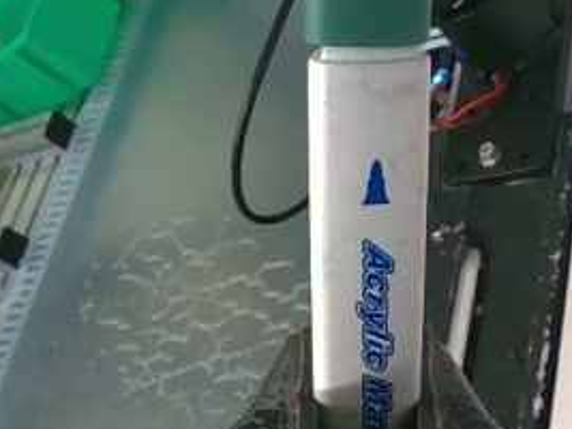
Operator: Camera distance of point <390, 346> in centimeters? Return JSON.
Robot: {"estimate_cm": 10.9}
Operator: How far off is point <352, 63> from whoever took this picture in centimeters? Return JSON.
Robot: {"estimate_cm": 10.0}
Operator: how far between point <110, 149> and point <7, 185>
(in centimeters) Return JSON.
Robot: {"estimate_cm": 13.9}
Operator: I'd like to know the distance between point <352, 63> and point <470, 142>. (in centimeters) Return JSON.
Robot: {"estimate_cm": 45.8}
Operator: what depth is point <470, 142> at
(in centimeters) Return JSON.
Robot: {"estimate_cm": 54.6}
Operator: What is the true 3D distance from point <61, 307> to point <390, 346> in centimeters? Return JSON.
Robot: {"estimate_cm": 66.3}
Operator: How far is point <110, 149> from me, looking through this camera in centimeters? Return JSON.
Robot: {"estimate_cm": 82.2}
